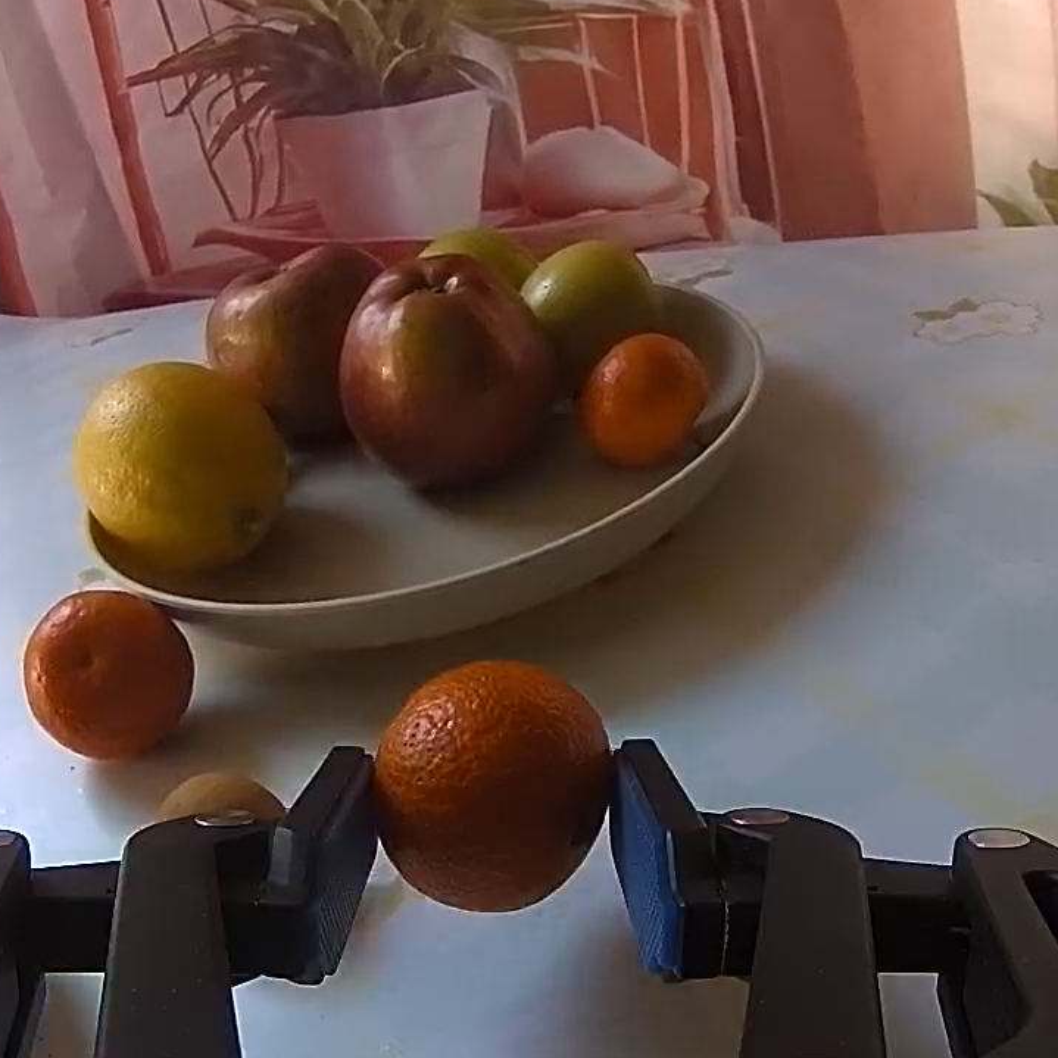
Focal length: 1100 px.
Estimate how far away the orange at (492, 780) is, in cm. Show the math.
Real size: about 3.2 cm
Edges: (492, 661), (492, 913)
Size in pixels = 913 - 661 = 252 px
Distance = focal length * real size / size in pixels = 1100 * 3.2 / 252 = 14.0 cm
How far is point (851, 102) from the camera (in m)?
0.522
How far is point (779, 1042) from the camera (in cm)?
6.3
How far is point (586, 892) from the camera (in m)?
0.180
